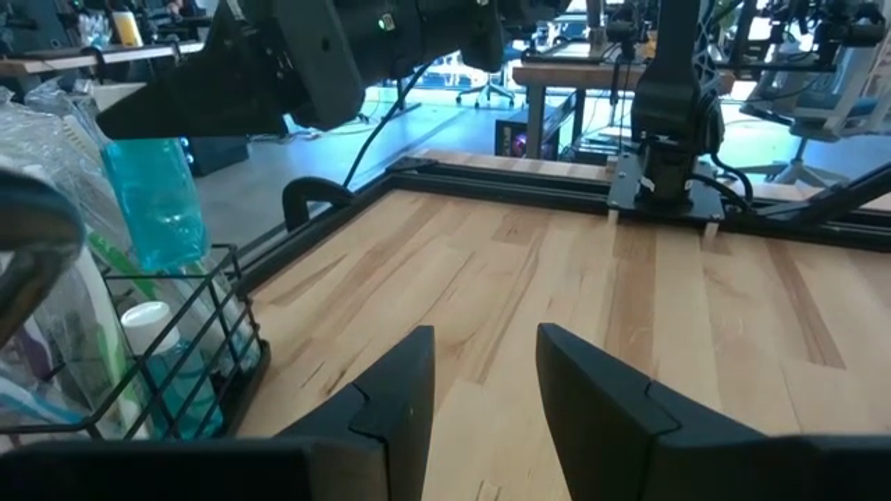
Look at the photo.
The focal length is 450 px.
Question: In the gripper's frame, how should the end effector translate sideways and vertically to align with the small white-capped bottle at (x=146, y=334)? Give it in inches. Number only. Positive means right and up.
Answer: -6.4, -2.4

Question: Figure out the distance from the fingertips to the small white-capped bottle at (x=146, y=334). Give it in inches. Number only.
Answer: 7.9

